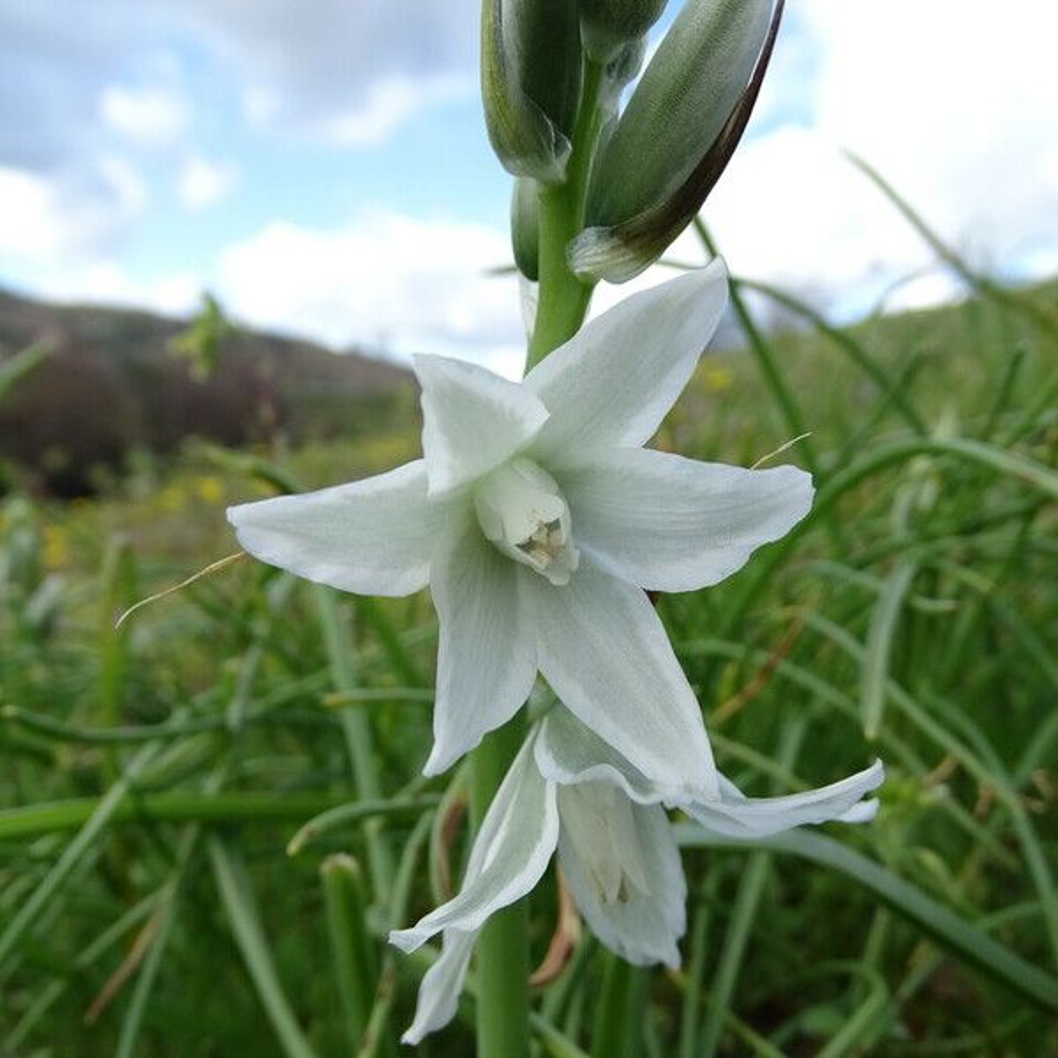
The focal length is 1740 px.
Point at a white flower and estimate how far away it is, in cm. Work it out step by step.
Position in the image: (551, 531)
Edges: (350, 589), (794, 468)
Span in the image = √((794 - 350)² + (589 - 468)²) = 460 px
Real span ≈ 4.0 cm
Depth = focal length · real span / span in the image = 1740 · 4.0 / 460 = 15.1 cm
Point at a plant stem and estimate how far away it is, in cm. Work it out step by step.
Position in the image: (561, 228)
Edges: (533, 365), (589, 62)
Span in the image = √((589 - 533)² + (365 - 62)²) = 308 px
Real span ≈ 2.8 cm
Depth = focal length · real span / span in the image = 1740 · 2.8 / 308 = 15.8 cm
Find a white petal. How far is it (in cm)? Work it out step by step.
Position in the image: (679, 515)
Edges: (573, 515), (808, 510)
Span in the image = √((808 - 573)² + (515 - 510)²) = 235 px
Real span ≈ 2.1 cm
Depth = focal length · real span / span in the image = 1740 · 2.1 / 235 = 15.5 cm
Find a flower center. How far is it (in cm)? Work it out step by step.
Position in the image: (528, 519)
Edges: (496, 469), (568, 582)
Span in the image = √((568 - 496)² + (582 - 469)²) = 134 px
Real span ≈ 1.2 cm
Depth = focal length · real span / span in the image = 1740 · 1.2 / 134 = 15.6 cm
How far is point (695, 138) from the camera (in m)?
0.149
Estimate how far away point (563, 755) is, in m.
0.156
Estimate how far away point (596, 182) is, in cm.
15.6
